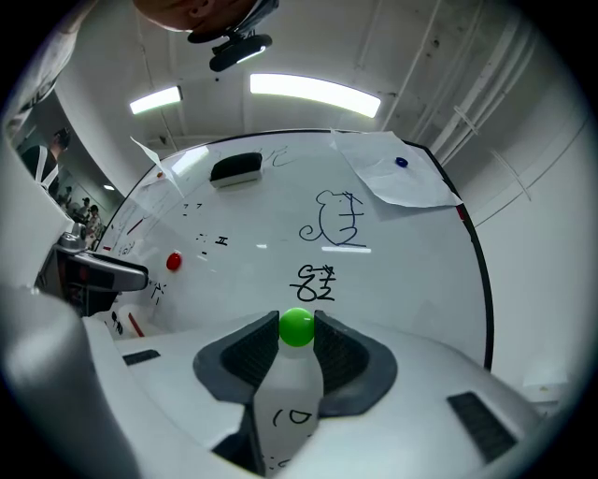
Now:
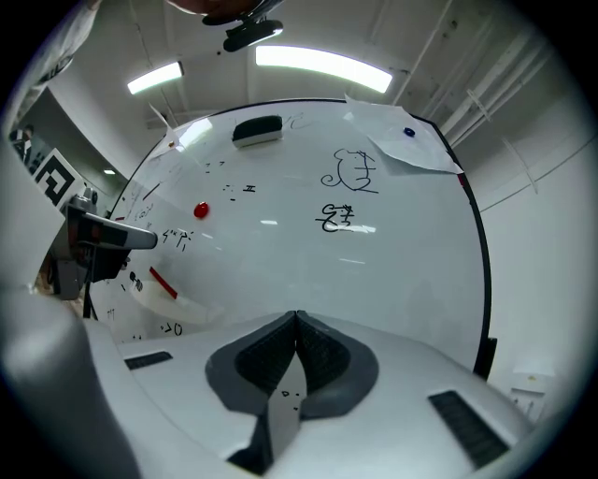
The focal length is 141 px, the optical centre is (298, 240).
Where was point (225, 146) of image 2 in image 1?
[206, 185]
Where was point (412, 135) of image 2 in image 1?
[405, 165]
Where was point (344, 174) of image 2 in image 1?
[326, 224]
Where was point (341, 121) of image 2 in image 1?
[327, 154]
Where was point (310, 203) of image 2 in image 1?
[287, 262]
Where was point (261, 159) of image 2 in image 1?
[237, 203]
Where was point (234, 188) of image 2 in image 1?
[207, 238]
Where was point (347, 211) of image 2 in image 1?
[327, 274]
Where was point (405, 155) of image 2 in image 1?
[397, 194]
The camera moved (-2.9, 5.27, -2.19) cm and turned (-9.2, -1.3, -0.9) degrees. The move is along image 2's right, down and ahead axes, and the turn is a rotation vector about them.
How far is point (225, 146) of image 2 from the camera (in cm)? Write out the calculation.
Match in image 1: (206, 185)
Lens distortion: too large to triangulate
Estimated depth: about 28.7 cm
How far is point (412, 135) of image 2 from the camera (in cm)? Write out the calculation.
Match in image 1: (405, 165)
Lens distortion: too large to triangulate
Estimated depth: about 23.3 cm
